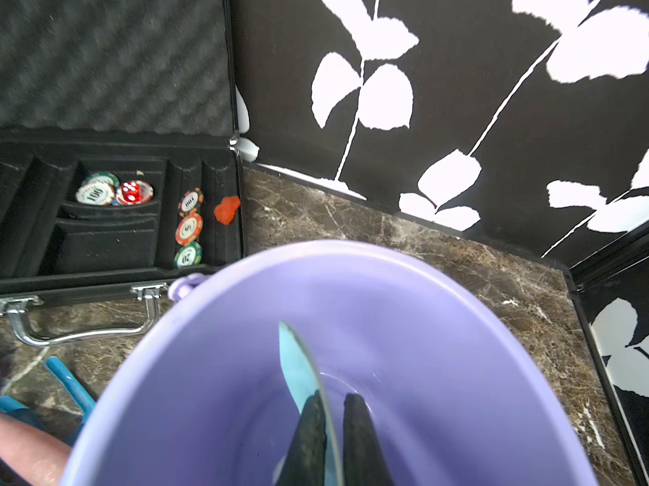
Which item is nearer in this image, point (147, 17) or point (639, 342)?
point (147, 17)

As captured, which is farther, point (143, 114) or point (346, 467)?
point (143, 114)

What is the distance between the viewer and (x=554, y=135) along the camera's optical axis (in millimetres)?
348

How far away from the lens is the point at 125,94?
0.347 meters

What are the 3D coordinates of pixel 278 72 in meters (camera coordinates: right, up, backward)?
(-0.061, 0.213, -0.372)

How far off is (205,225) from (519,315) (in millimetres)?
447

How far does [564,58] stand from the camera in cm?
29.2

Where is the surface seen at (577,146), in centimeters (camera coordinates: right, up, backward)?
(33.0, 11.8, -34.9)

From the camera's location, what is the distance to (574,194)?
0.396 metres

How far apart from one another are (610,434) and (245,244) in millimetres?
482

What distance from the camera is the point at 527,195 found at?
16.25 inches

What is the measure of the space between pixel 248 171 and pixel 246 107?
0.086m

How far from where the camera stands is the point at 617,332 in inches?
16.45

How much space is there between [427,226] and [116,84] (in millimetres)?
464

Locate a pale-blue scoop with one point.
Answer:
[294, 362]

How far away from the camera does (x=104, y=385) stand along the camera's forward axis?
251 mm

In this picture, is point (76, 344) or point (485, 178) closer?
point (76, 344)

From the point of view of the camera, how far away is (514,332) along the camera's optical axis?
36.5cm
